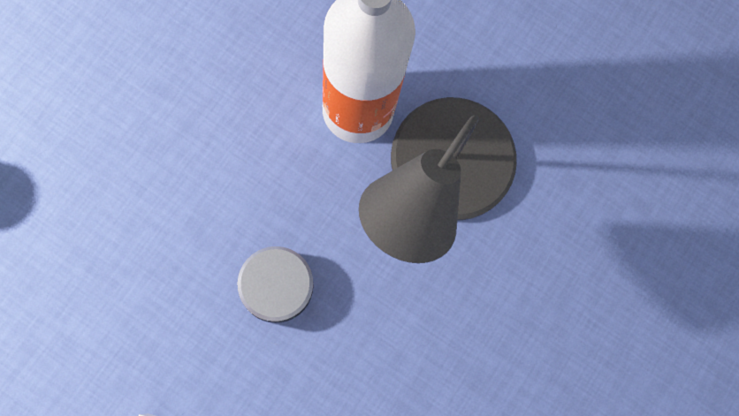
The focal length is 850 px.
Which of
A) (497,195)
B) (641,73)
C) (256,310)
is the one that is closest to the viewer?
(256,310)

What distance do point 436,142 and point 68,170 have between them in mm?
437

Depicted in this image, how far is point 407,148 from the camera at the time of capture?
1.01 meters

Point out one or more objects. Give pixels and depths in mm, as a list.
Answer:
- bottle [365, 62]: 793 mm
- can [275, 284]: 952 mm

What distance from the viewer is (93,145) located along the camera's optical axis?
3.310 feet

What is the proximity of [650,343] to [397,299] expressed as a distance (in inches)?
11.99

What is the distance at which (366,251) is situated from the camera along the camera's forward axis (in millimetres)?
1002

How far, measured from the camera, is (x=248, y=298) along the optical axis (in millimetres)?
947

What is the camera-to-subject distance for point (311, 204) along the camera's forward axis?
3.313 ft

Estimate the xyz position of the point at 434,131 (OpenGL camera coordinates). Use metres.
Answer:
(0.078, 0.093, -1.020)

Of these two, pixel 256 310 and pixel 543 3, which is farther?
pixel 543 3

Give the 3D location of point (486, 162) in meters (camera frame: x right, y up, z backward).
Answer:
(0.141, 0.054, -1.015)

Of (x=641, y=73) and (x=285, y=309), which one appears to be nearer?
(x=285, y=309)

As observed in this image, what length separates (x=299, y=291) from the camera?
95.2 centimetres

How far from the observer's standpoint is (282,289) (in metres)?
0.95

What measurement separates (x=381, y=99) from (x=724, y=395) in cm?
53.6

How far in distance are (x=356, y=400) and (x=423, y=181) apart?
31.6 cm

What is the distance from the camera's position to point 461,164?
39.88 inches
